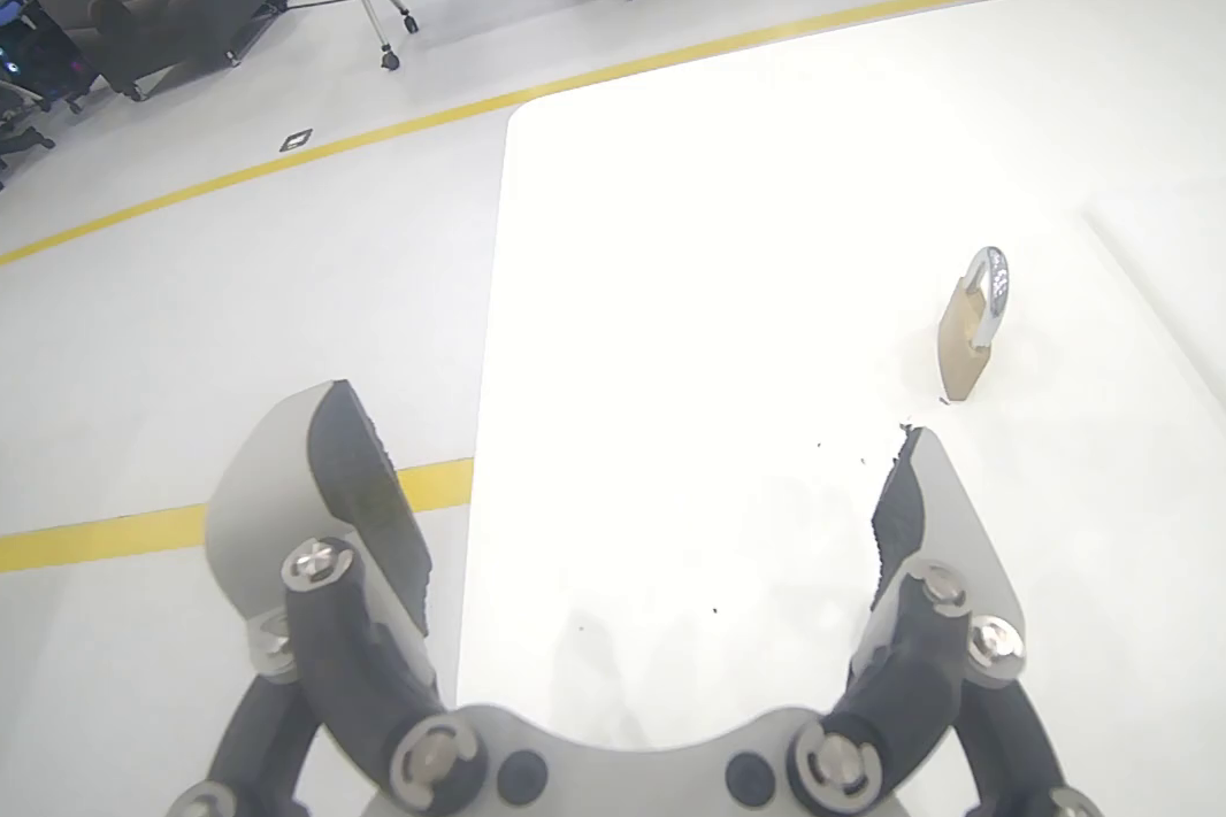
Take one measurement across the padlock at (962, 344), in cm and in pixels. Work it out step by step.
Physical size ≈ 6.8 cm
Opposite edges: (945, 398), (994, 247)
Apparent size = √((994 − 945)² + (398 − 247)²) = 159 px
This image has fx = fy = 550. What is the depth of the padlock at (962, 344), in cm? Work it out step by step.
Distance = focal length × physical size / apparent size = 550 × 6.8 / 159 = 23.5 cm
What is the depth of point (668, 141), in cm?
39.3
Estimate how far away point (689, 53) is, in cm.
182.9
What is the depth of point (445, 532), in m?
1.01
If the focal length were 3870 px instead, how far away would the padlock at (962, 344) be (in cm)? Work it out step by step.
Distance = focal length × physical size / apparent size = 3870 × 6.8 / 159 = 165.5 cm
